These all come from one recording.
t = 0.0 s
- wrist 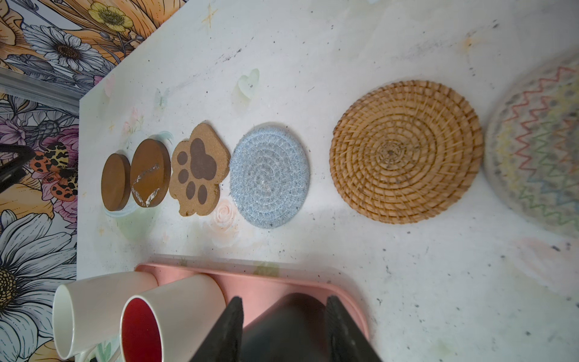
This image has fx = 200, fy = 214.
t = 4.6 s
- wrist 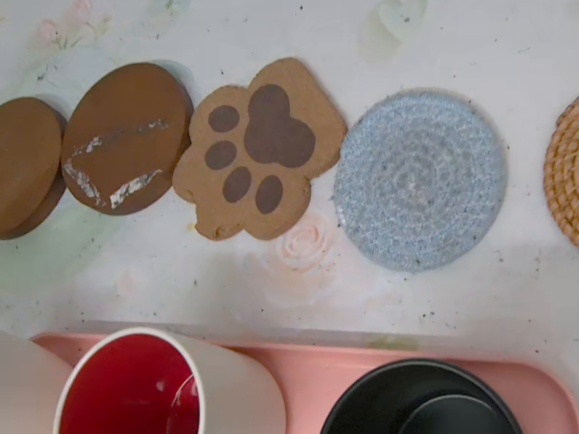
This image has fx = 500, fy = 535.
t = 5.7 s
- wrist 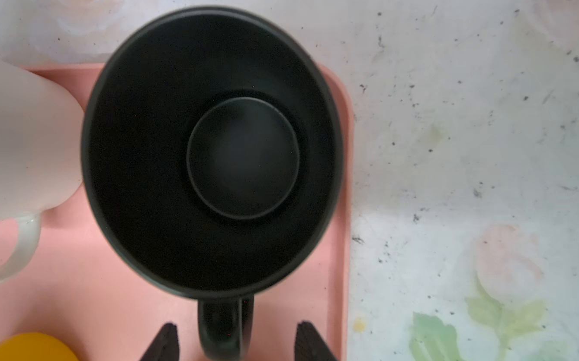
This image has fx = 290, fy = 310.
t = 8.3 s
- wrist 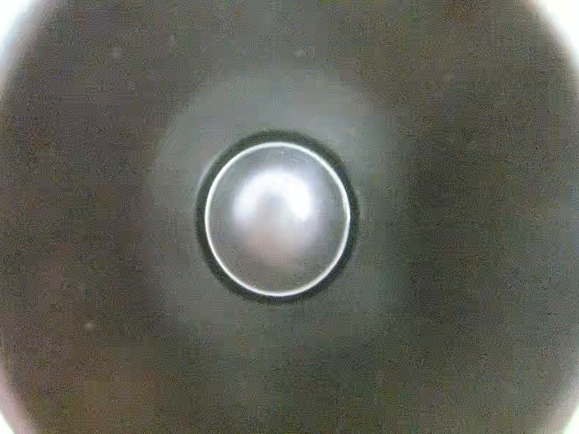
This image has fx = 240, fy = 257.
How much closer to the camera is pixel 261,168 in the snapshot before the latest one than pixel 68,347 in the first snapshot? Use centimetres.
8.4 cm
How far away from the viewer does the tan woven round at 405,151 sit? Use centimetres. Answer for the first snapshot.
16.1 cm
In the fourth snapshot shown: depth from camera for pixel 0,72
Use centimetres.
5.6 cm
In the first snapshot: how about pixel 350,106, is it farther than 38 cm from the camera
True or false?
false
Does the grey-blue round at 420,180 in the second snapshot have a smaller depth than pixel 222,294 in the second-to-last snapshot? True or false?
false
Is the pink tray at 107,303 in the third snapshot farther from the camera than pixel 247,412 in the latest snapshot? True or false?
true
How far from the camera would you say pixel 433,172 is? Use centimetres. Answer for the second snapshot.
29.2 cm
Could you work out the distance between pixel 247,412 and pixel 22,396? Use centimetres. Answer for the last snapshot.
6.3 cm
